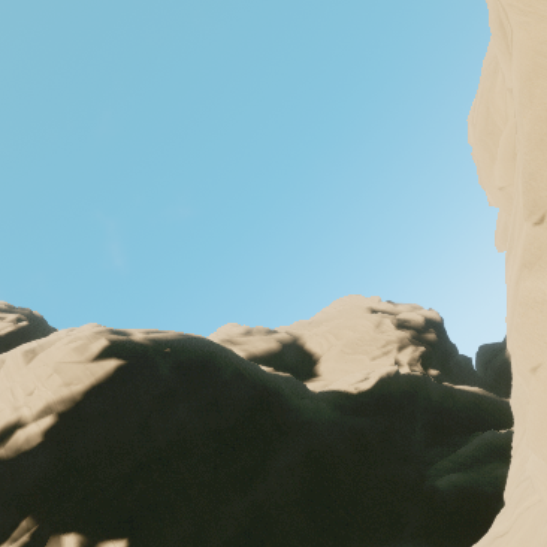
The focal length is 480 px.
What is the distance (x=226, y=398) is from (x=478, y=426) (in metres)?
32.3

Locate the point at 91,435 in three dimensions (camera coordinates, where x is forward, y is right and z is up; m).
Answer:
(29.50, -12.28, -10.97)

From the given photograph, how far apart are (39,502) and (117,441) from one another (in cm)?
679

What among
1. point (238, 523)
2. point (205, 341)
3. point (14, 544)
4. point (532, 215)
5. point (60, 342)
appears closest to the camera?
point (532, 215)

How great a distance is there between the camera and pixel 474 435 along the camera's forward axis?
168 feet

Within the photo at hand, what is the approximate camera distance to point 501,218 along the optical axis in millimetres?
21027

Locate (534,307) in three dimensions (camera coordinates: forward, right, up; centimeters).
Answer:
(1046, 507, -81)

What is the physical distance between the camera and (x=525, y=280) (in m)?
10.8

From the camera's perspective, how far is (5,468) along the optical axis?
25.7 meters

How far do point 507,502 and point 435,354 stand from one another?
61.0 meters

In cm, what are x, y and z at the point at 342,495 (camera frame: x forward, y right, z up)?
(3809, 555, -1835)

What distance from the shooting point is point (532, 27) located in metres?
11.6

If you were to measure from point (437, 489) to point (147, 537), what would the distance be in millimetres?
24502

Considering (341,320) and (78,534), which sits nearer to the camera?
(78,534)

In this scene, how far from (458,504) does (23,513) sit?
32.1 metres

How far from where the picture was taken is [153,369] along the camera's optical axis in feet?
124

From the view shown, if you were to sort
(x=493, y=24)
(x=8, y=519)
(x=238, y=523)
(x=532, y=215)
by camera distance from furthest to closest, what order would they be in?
(x=238, y=523) → (x=8, y=519) → (x=493, y=24) → (x=532, y=215)

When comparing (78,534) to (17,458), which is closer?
(78,534)

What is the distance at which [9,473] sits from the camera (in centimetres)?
2573

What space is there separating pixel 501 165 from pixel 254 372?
31.9m

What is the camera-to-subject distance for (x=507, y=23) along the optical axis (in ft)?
42.6

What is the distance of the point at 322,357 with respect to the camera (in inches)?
3021

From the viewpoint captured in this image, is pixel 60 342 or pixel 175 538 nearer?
pixel 175 538
